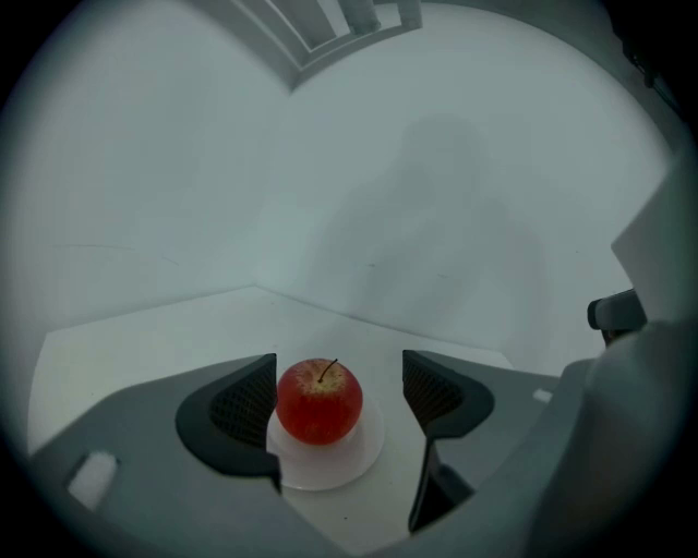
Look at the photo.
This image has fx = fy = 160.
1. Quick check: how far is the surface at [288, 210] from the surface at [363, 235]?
Around 258 millimeters.
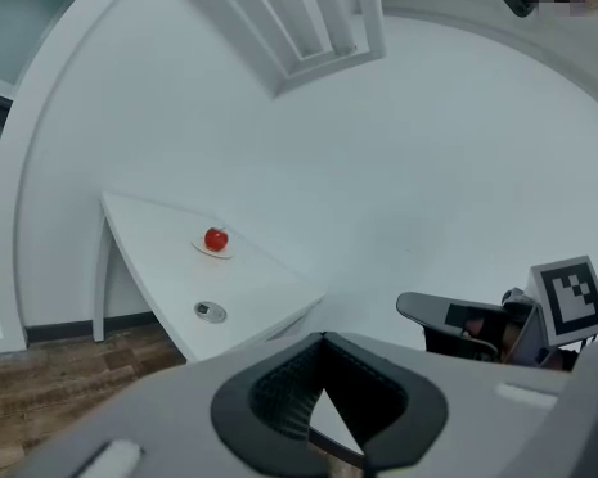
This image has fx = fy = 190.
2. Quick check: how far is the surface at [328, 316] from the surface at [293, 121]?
Around 1014 millimeters.
